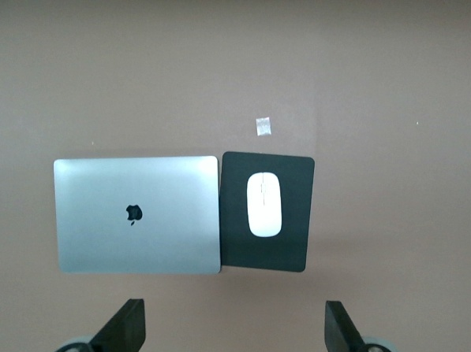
**In this image, is the silver laptop near (x=136, y=214) less than 57 centimetres from the tips of the fingers? (yes/no)**
yes

**so is the small pale scrap near (x=263, y=127) left of the tool tip or what
(yes/no)**
no

**Guess how far the small pale scrap near (x=263, y=127) is from the lens. Measure in cm.**
approximately 53.5 centimetres

**The white mouse near (x=263, y=188) is the target. How far do I shift sideways and vertically to align? Measure in cm.**
right by 2.5 centimetres and up by 3.6 centimetres

**From this vantage point, how far off is the white mouse near (x=263, y=188)? Measure in cm.**
approximately 53.9 centimetres

